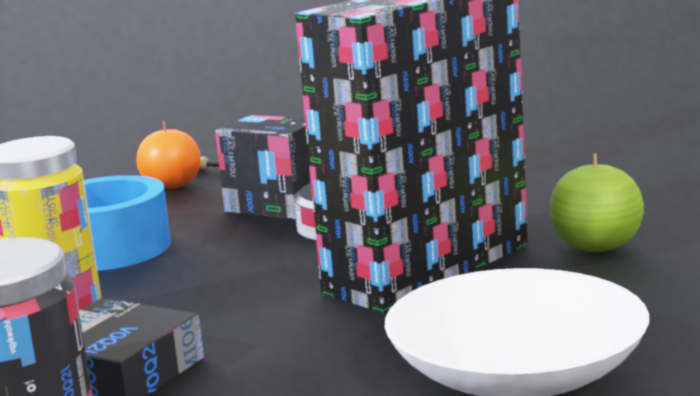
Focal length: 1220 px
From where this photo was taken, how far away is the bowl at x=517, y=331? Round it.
roughly 78 centimeters
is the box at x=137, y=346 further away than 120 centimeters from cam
no
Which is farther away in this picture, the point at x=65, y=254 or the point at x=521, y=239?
the point at x=521, y=239
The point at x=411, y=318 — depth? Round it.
roughly 76 centimeters
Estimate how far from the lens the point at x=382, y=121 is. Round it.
roughly 80 centimeters
